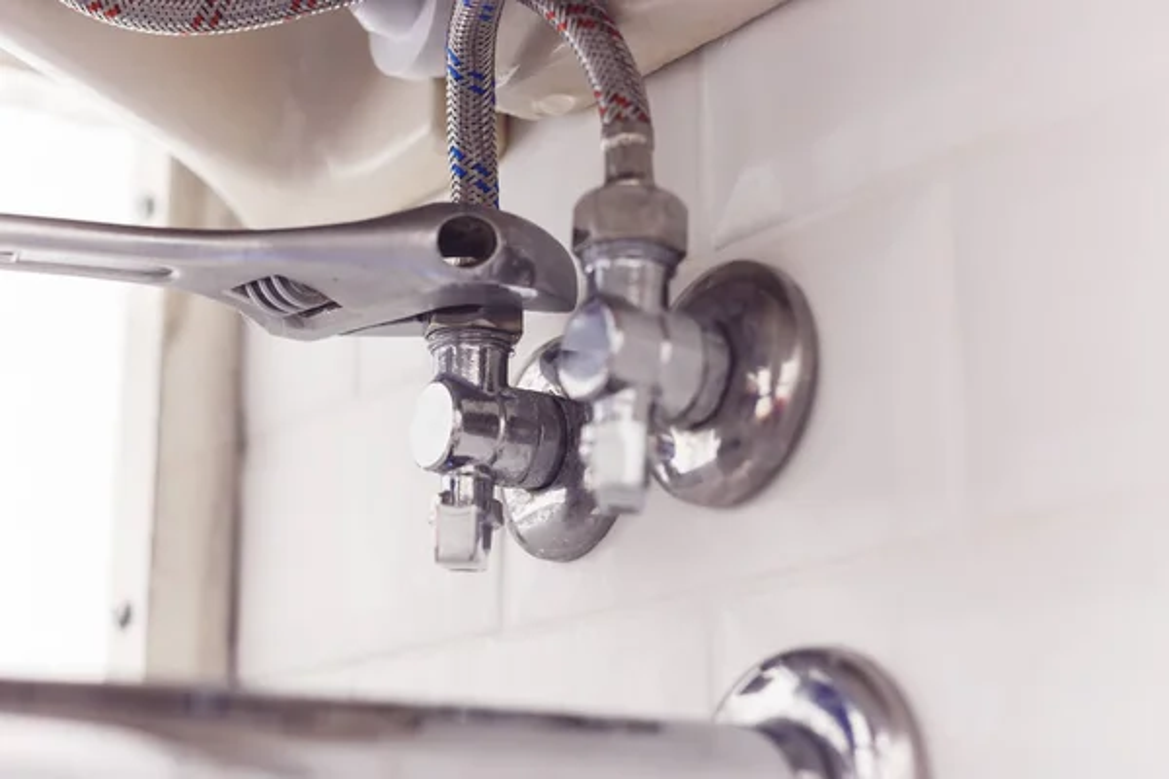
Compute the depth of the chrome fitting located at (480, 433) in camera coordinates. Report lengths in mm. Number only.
527
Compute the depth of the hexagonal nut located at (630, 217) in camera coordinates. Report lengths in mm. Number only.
489
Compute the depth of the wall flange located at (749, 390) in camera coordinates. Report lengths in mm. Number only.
517
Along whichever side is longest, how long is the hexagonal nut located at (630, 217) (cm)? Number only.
2.4
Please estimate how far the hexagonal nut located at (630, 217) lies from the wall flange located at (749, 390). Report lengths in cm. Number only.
5.3
